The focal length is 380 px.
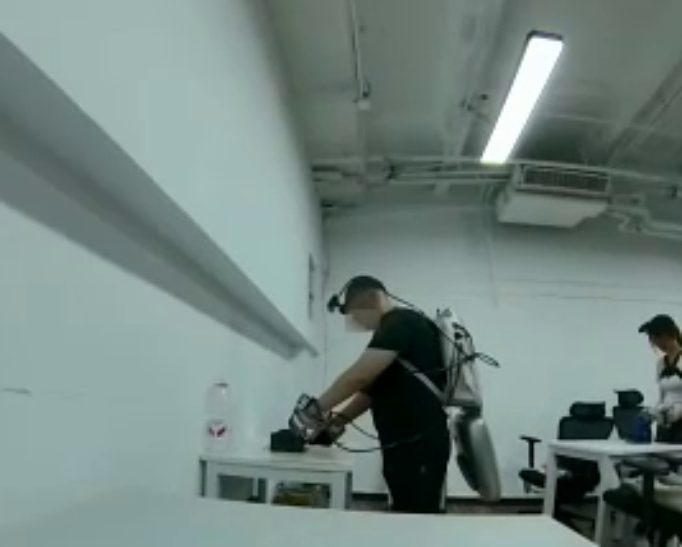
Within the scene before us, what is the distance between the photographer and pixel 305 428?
4.730 ft

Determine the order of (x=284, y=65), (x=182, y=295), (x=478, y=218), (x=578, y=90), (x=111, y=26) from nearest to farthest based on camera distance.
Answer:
(x=111, y=26), (x=182, y=295), (x=284, y=65), (x=578, y=90), (x=478, y=218)

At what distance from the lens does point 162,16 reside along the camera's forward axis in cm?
89.3

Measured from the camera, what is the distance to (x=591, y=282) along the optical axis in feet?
12.387

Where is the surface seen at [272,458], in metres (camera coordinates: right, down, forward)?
(-0.241, 0.672, 1.274)

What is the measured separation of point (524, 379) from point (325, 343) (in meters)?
1.944

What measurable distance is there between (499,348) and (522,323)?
0.350 meters

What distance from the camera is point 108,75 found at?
0.661m

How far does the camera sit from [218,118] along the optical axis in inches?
49.82

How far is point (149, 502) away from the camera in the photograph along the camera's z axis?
0.629 metres

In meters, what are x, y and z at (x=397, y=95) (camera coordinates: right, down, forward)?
(0.441, -1.350, 2.957)

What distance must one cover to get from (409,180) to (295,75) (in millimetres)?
1478

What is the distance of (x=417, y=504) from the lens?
1318 mm

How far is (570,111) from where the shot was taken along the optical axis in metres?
3.081

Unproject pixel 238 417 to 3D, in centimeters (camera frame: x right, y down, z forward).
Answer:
(-47.1, 66.8, 166.1)

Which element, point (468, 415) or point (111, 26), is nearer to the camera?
point (111, 26)

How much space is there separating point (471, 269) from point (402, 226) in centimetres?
80.1

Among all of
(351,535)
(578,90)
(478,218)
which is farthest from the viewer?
(478,218)

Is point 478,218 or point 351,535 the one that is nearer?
point 351,535

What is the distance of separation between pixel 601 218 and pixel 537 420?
7.419 feet

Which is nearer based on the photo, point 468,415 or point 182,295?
point 182,295

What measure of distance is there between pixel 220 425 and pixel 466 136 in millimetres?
2949

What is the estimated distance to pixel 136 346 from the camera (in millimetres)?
933
